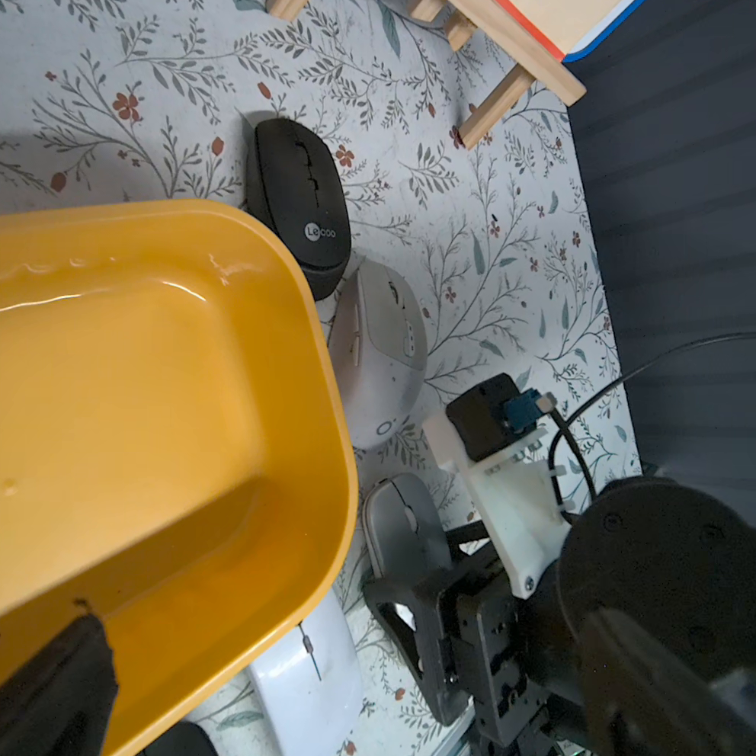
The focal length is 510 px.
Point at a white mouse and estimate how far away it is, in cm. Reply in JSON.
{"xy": [379, 344], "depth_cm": 28.2}
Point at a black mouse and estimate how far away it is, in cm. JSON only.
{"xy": [293, 183], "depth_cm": 27.4}
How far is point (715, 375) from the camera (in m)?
0.546
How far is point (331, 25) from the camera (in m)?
0.335
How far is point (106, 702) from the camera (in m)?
0.094
